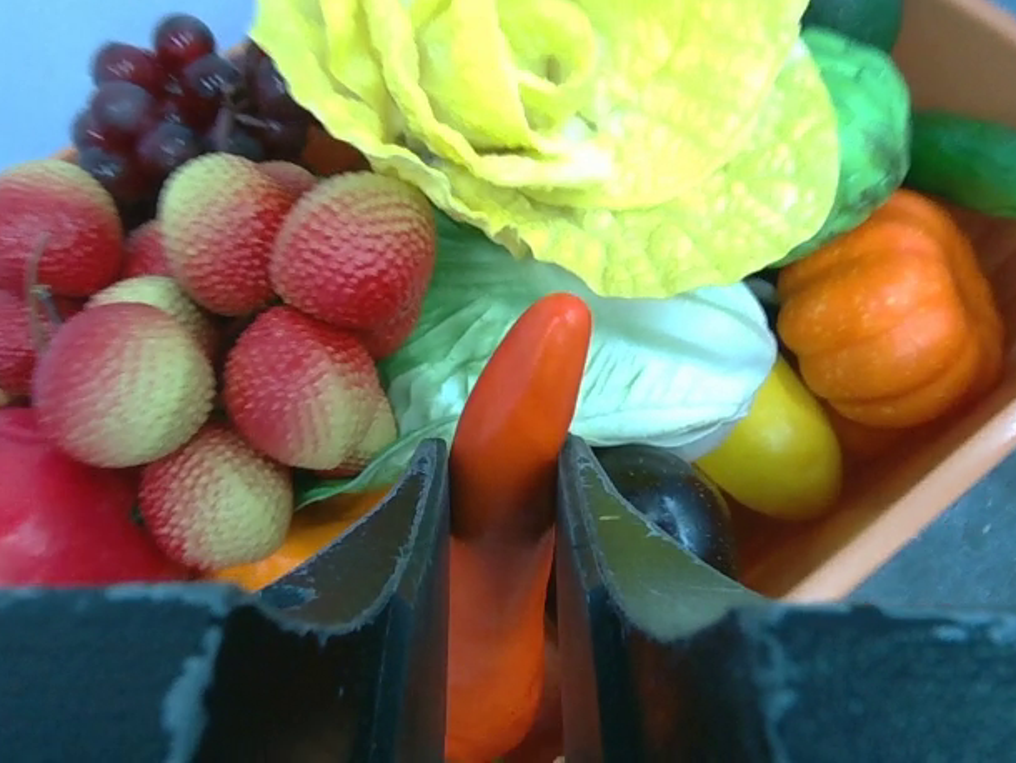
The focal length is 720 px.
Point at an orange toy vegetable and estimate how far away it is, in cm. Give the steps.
Location: (890, 317)
Endpoints: (806, 383), (976, 266)
Size in pixels = √((976 − 806)² + (383 − 266)²) = 206 px
Actual size ≈ 6.9 cm
Depth = focal length × actual size / size in pixels = 720 × 6.9 / 206 = 24.1 cm
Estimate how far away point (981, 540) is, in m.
0.33
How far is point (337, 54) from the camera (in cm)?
15.3
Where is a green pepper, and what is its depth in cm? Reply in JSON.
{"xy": [1006, 172], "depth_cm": 22.7}
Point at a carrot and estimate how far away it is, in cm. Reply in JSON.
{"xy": [517, 417], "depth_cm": 12.8}
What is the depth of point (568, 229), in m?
0.19
